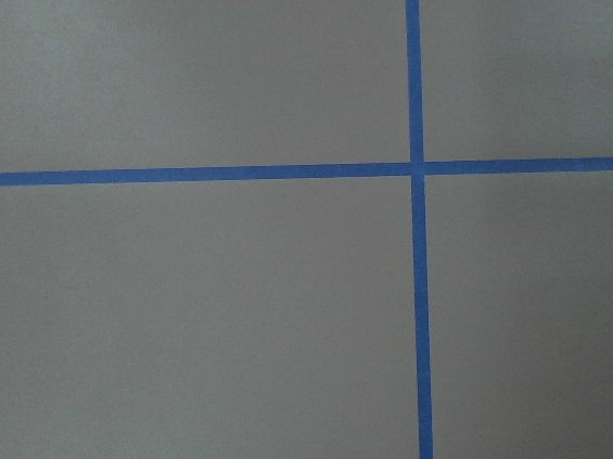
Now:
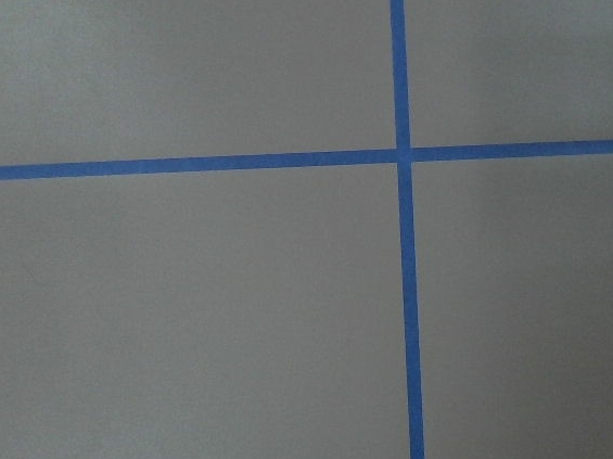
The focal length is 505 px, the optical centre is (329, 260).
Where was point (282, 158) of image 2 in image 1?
[300, 170]
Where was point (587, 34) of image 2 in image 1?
[595, 55]
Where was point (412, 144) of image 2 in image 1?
[426, 158]
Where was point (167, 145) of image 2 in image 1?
[189, 155]
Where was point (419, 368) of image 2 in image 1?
[429, 375]
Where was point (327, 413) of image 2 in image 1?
[338, 418]
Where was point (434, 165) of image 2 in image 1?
[446, 178]
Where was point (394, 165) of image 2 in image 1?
[408, 178]
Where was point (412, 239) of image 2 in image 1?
[424, 249]
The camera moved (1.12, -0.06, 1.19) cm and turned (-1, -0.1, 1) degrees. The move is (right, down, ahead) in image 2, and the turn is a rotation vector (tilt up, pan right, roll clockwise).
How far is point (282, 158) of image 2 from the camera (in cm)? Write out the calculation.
In image 1: (300, 170)
Lens distortion: small
With the camera's turn undone = (300, 170) rotated by (1, 0.1, -1) degrees = (299, 161)
Parallax in x = 299 - 282 = 17 px
Pixels from centre = 299 - 329 = -30 px
Depth = (focal length * move right - pixels from centre * move ahead) / parallax = (505 * 1.12 - (-30) * 1.19) / 17 = (565.6 - (-35.7)) / 17 = 601.3 / 17 = 35.4 cm
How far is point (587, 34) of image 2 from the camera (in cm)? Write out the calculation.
In image 1: (595, 55)
Lens distortion: small
With the camera's turn undone = (595, 55) rotated by (1, 0.1, -1) degrees = (594, 40)
Parallax in x = 594 - 587 = 7 px, too small to triangulate
Depth by eye ≈ 35.8 cm
